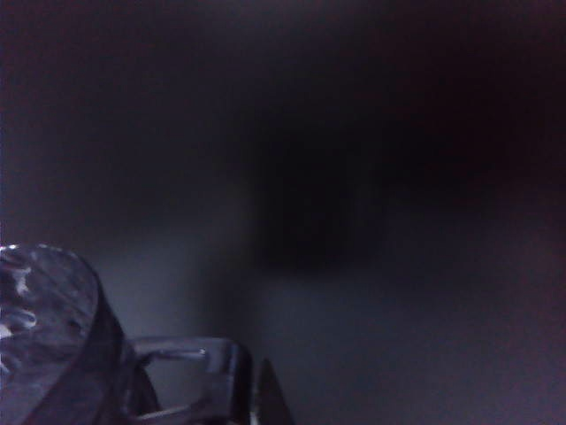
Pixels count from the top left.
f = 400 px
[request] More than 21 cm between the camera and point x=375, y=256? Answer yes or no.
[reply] No.
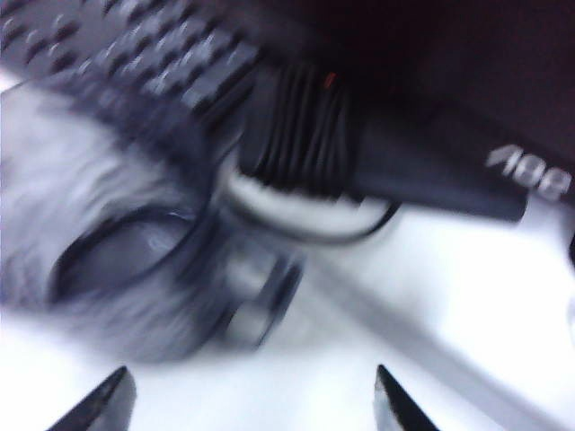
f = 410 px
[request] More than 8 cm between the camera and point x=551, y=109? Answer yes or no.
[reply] Yes.
